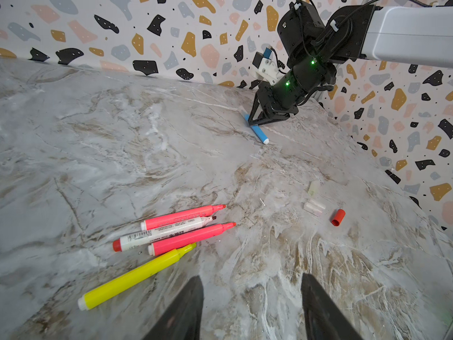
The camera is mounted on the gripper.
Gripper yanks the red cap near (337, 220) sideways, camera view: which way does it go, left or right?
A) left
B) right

A

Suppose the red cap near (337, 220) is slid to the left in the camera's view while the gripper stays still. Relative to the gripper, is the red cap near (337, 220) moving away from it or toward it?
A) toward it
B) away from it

A

